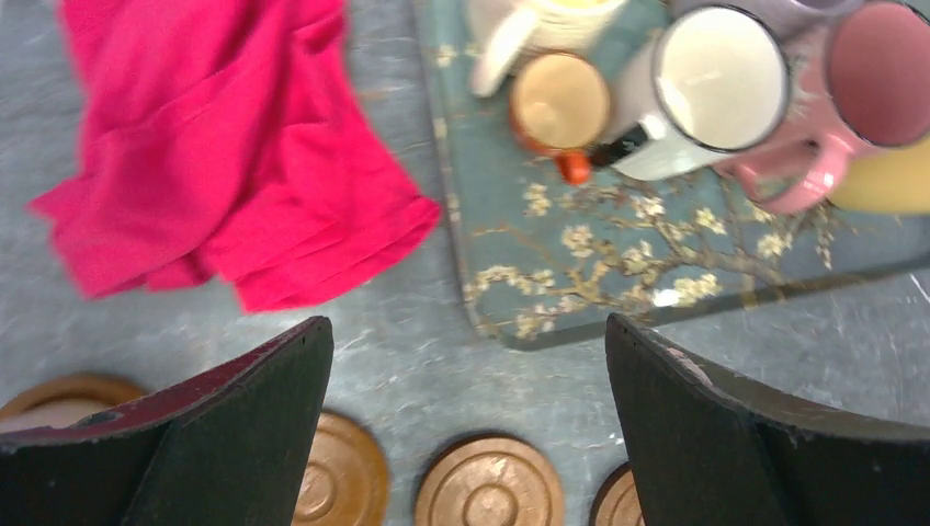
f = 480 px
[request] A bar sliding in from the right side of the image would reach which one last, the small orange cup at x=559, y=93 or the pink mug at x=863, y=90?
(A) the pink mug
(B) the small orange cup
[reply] B
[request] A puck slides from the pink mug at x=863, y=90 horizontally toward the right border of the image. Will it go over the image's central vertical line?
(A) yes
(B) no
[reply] B
